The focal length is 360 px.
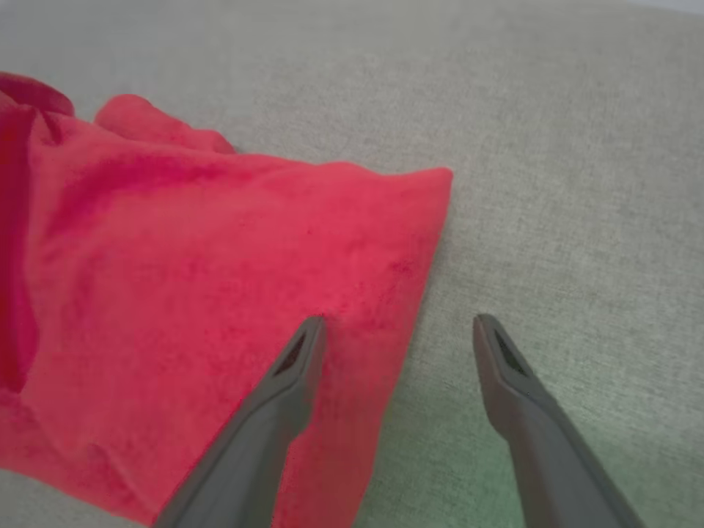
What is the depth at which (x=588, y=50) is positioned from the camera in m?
0.20

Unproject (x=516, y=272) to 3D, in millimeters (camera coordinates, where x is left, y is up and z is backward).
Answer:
(-68, -4, -143)

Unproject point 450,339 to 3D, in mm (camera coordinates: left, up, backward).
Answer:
(-38, -30, -138)

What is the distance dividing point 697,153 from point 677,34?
11.2 centimetres

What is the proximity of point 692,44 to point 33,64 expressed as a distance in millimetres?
481

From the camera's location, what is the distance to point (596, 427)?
115 mm

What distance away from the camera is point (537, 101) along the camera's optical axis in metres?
0.18

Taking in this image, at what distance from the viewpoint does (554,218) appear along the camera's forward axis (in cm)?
14.9

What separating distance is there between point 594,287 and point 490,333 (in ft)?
0.23

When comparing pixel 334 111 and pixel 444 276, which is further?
pixel 334 111

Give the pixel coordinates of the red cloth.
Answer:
[179, 279]

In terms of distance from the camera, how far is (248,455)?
66 millimetres

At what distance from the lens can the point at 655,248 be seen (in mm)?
135

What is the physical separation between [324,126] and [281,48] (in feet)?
0.29

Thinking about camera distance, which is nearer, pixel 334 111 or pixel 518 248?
pixel 518 248

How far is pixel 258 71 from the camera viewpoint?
23.7 centimetres

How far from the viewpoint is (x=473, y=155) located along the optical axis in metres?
0.17
